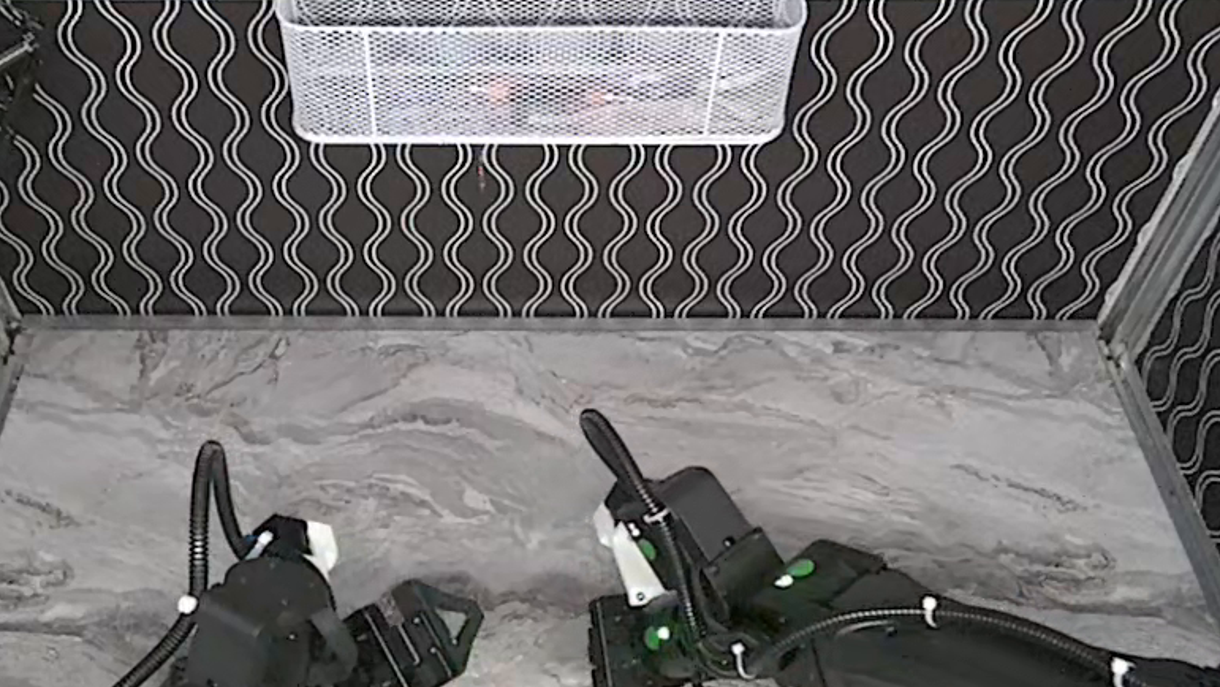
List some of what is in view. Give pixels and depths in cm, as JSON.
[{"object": "white wire basket", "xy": [692, 53], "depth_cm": 95.8}]
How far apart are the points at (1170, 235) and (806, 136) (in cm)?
37.2
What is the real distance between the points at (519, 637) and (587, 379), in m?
0.301
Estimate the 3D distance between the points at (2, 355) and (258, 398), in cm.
29.6
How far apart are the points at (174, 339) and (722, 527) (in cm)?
70.4
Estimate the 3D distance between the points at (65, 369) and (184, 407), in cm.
13.9
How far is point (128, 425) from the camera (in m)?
1.137
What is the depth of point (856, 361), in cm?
119.5
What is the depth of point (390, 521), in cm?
107.5
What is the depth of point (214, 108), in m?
1.068
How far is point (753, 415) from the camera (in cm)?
115.2
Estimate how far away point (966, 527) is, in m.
1.070
